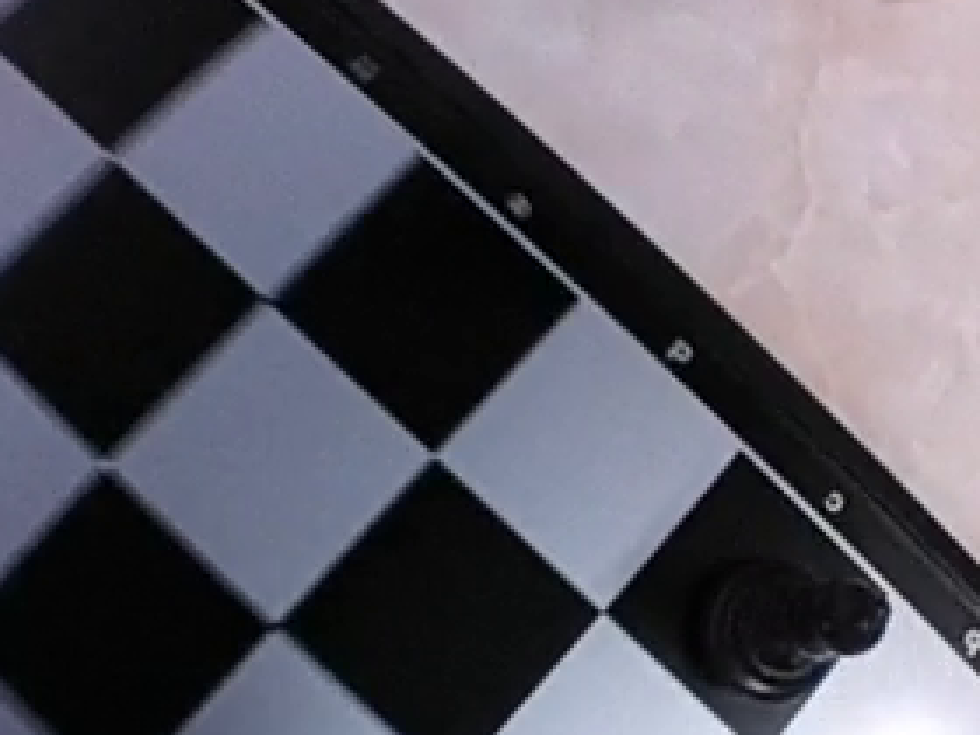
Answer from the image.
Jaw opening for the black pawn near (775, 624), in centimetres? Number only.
2.5
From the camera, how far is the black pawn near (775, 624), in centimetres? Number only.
17.1
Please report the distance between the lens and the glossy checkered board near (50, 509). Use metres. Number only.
0.159
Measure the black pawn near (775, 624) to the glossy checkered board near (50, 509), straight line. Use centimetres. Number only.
10.1
